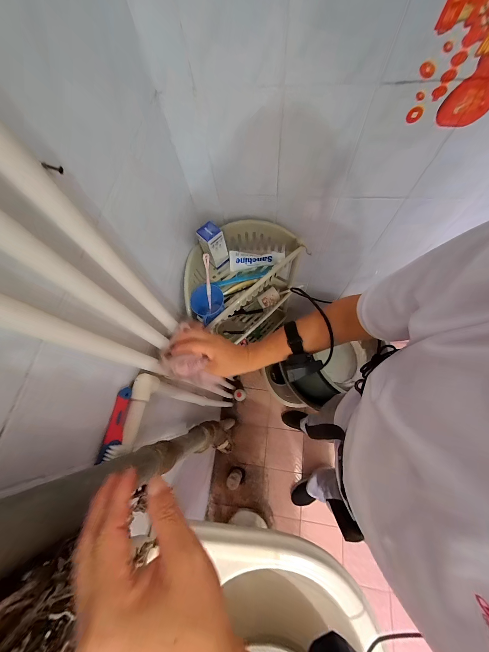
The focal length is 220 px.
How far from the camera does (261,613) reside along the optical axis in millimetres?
496

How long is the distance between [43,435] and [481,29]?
75.9 centimetres

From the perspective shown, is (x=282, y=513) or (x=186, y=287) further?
(x=282, y=513)

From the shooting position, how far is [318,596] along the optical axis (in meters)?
0.513

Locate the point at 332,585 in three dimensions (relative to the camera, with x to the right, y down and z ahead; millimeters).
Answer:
(181, 531, 450)

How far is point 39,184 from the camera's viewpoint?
19.1cm

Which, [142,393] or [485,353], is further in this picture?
[142,393]

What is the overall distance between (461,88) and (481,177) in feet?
0.693

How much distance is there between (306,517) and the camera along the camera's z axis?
1139 millimetres

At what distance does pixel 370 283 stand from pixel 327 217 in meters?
0.391

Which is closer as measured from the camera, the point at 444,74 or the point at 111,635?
the point at 111,635

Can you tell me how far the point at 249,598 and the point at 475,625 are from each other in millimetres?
572

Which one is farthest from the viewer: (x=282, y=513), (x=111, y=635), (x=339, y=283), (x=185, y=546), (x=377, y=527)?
(x=282, y=513)

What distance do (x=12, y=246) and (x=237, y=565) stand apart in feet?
2.151

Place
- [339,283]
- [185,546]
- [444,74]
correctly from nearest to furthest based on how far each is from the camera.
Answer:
1. [185,546]
2. [444,74]
3. [339,283]

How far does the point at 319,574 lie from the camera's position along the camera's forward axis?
0.458m

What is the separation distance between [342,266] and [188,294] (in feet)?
1.904

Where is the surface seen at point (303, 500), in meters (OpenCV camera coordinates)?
(0.310, 0.917, 1.155)

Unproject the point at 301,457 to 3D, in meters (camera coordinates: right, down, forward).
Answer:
(0.322, 0.752, 1.255)

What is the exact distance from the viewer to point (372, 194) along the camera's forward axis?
1.731ft

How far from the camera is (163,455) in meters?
0.367

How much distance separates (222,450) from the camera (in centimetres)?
81.8

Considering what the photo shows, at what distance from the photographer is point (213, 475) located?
126.6cm
